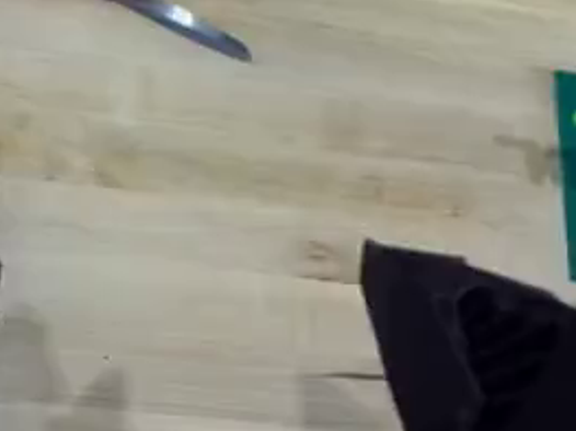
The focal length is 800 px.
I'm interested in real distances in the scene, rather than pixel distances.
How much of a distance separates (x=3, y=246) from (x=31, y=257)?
0.061 ft

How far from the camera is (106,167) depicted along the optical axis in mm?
507

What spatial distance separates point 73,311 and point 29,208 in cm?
7.1

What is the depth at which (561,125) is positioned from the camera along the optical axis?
609mm

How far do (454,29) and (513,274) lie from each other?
189 mm

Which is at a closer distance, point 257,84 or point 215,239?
point 215,239

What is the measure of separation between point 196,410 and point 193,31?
25.6 centimetres

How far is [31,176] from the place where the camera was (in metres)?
0.491

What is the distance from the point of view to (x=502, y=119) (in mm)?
600

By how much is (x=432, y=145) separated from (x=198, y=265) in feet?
0.625

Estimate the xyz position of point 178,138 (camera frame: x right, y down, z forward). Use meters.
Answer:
(-0.073, -0.051, 0.527)

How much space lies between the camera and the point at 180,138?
52.8 cm

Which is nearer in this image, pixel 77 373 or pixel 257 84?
pixel 77 373

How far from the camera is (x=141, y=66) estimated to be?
0.537 metres

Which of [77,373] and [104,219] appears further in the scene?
[104,219]

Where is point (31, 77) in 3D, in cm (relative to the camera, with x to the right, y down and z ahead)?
(-17.0, -9.2, 51.3)

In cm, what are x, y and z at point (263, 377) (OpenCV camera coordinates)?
(-1.6, 9.8, 49.0)

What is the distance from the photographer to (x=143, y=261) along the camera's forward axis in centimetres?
49.3

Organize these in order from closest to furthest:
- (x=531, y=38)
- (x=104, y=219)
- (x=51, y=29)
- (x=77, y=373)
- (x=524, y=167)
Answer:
(x=77, y=373) → (x=104, y=219) → (x=51, y=29) → (x=524, y=167) → (x=531, y=38)

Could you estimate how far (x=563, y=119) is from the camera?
61.2 centimetres

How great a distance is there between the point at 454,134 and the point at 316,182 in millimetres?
111

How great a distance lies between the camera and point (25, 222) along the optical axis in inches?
18.92

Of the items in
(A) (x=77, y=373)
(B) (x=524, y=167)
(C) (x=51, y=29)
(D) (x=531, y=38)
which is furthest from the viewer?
(D) (x=531, y=38)
